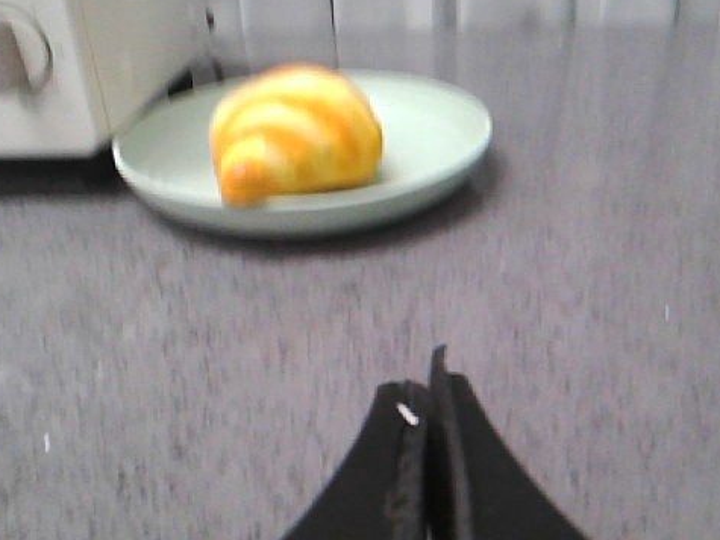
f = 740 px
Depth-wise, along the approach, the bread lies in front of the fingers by 8.7 in.
